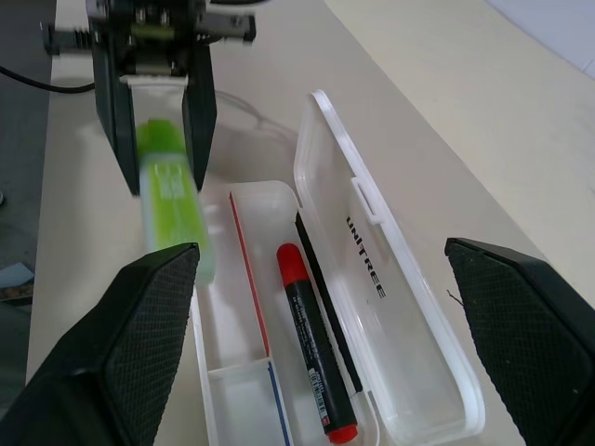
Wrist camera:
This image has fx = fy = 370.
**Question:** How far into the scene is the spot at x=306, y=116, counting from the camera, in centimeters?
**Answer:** ~23.7 centimeters

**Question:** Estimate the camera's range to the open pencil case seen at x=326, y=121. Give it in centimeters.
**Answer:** ~20.6 centimeters

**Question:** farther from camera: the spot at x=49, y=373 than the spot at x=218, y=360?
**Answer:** no

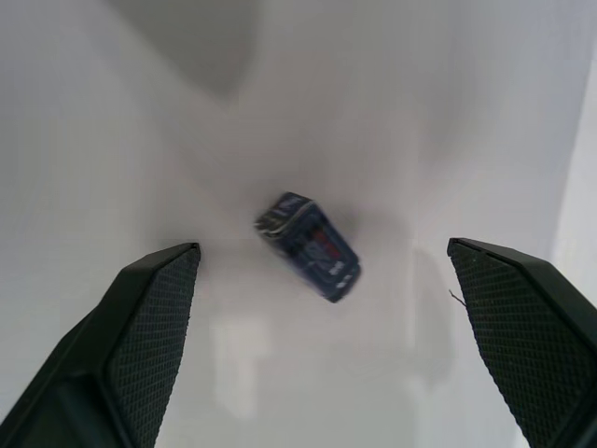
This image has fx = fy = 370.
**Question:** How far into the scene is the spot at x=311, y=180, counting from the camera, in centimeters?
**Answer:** ~11.9 centimeters

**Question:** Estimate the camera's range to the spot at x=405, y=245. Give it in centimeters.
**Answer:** ~13.7 centimeters

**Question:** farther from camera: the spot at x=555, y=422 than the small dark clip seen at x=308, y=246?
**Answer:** no

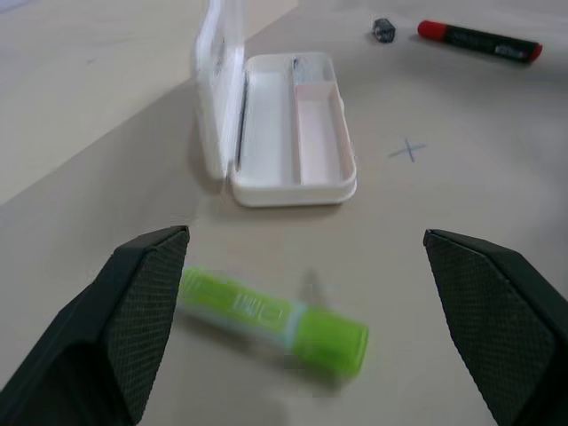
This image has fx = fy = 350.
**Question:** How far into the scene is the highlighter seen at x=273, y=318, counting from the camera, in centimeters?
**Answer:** ~17.2 centimeters

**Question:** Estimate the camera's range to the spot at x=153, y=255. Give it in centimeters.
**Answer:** ~7.5 centimeters

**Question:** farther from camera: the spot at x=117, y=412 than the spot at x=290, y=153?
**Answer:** no

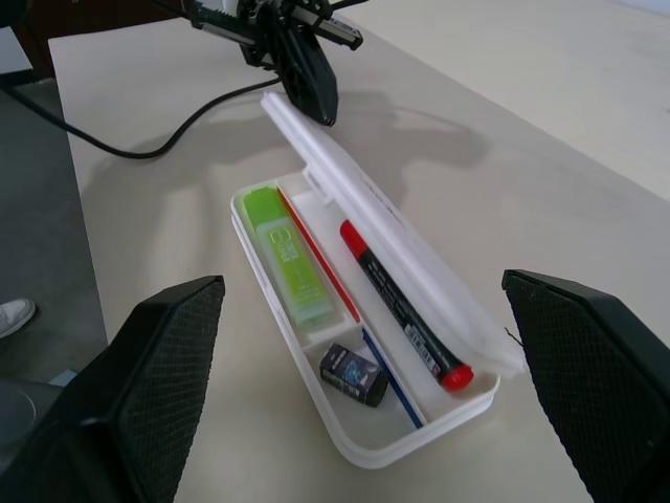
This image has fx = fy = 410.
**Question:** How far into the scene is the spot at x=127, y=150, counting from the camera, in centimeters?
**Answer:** ~36.1 centimeters

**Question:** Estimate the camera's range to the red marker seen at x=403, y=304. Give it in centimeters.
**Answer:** ~22.8 centimeters

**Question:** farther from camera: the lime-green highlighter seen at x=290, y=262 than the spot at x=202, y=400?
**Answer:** yes

